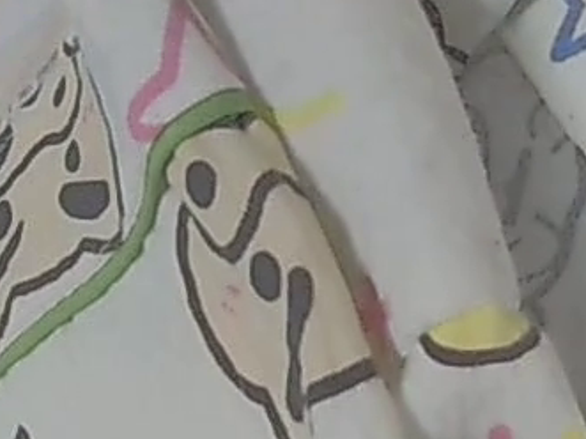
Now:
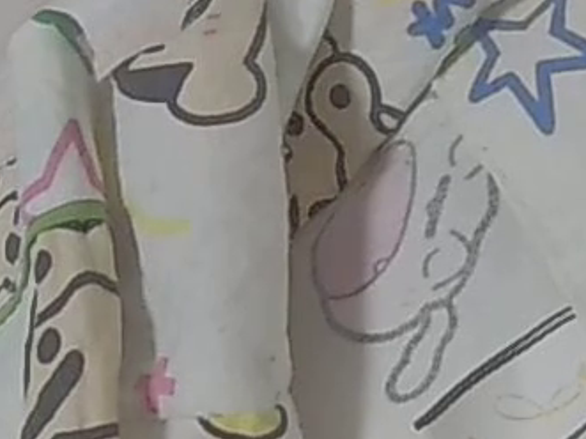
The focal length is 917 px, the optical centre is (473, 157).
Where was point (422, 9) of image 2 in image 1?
moved
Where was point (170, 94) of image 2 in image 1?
moved
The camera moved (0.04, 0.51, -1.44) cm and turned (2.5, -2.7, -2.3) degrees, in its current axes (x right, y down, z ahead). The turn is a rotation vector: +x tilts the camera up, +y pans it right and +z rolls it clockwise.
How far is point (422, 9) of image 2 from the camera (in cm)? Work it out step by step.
In image 1: it moved, so can't triangulate
Estimated depth ≈ 15.4 cm
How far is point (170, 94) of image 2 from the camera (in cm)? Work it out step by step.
In image 1: it moved, so can't triangulate
Estimated depth ≈ 14.0 cm
